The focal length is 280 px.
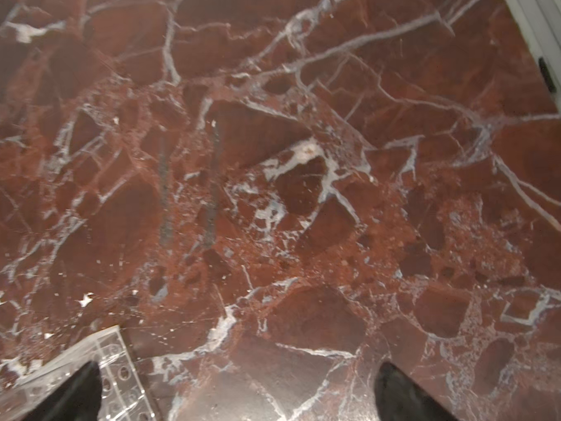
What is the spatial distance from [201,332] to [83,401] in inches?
6.27

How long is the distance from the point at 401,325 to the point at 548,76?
0.203m

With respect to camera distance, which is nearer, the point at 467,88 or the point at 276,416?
the point at 276,416

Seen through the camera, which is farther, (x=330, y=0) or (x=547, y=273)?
(x=330, y=0)

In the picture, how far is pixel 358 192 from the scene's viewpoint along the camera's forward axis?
236 millimetres

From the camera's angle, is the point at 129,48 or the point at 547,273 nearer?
the point at 547,273

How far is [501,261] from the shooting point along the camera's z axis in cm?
22.5

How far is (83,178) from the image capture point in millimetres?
248

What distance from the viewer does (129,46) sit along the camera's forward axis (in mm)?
265

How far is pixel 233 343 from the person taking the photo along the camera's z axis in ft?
0.733

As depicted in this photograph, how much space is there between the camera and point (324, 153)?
9.51 inches

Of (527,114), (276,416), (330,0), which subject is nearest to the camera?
(276,416)

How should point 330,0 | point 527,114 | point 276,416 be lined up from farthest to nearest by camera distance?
point 330,0
point 527,114
point 276,416

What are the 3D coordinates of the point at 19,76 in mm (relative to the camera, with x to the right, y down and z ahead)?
(-289, -140, 267)

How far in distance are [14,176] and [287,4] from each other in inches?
12.53

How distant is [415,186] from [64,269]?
31.7 centimetres

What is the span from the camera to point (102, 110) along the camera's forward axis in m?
0.256

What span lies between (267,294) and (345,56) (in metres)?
0.199

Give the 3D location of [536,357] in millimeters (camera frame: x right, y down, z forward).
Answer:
(167, 92, 216)

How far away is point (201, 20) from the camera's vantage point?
265 millimetres

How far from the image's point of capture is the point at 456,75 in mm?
245

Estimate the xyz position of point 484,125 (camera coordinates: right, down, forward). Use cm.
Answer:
(14.9, -5.9, 23.9)

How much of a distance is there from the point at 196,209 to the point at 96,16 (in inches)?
9.03
